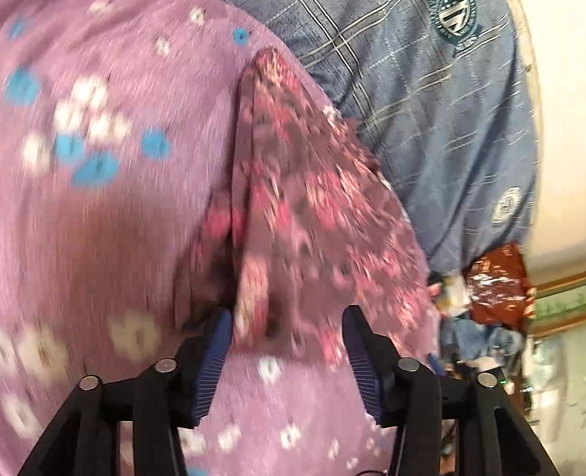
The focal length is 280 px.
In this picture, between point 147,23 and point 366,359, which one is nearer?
point 366,359

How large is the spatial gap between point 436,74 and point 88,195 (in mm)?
399

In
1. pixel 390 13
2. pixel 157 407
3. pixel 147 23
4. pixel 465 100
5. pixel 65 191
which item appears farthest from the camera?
pixel 465 100

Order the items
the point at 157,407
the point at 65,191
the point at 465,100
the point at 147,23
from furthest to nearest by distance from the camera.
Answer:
the point at 465,100 > the point at 147,23 > the point at 65,191 > the point at 157,407

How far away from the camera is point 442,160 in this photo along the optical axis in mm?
388

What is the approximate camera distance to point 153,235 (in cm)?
11.5

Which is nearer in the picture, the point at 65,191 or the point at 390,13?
the point at 65,191

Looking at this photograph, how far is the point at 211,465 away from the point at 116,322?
8.8cm

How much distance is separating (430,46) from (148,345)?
16.26 inches

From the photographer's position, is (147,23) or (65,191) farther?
(147,23)

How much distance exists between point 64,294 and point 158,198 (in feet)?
0.21

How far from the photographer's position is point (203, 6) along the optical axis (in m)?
0.18

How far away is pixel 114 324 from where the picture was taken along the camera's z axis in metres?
0.09

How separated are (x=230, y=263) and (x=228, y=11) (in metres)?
0.25

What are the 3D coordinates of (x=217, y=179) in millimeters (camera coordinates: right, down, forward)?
(-44, -34, 156)

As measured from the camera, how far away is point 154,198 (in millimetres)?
119

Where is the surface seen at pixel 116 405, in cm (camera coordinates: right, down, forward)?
(-5.0, 4.8, 5.5)

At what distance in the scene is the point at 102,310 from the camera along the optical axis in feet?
0.28

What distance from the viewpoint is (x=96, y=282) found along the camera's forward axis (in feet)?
0.29

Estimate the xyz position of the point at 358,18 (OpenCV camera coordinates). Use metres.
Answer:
(0.077, -0.246, 0.230)

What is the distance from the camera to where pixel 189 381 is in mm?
68

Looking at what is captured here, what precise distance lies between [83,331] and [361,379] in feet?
0.34

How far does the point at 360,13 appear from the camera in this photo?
0.739 ft
